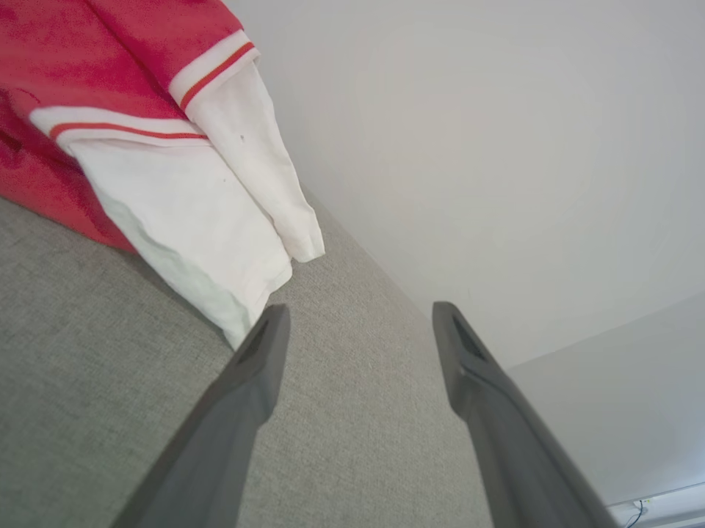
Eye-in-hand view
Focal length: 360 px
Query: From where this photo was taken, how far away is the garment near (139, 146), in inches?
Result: 6.5 in
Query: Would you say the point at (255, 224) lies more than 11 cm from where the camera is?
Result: Yes
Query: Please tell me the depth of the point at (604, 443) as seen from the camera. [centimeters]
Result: 91.5 cm
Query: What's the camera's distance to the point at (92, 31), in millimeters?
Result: 181 mm
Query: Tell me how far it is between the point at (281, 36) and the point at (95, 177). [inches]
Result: 17.1 in
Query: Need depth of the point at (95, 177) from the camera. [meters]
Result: 0.143 m
